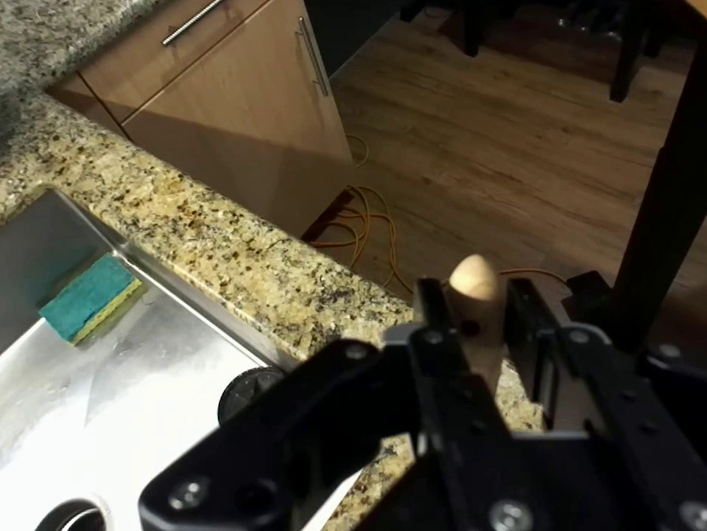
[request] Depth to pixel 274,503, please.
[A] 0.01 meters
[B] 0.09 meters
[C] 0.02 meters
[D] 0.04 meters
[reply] B
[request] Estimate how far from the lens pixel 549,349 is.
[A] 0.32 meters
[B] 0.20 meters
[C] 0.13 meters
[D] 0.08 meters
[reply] C
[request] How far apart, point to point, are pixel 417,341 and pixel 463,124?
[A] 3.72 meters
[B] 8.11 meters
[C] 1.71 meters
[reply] C
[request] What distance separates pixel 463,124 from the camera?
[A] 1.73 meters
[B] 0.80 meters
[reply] A
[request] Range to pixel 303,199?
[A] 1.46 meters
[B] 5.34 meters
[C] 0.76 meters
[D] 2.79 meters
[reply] A
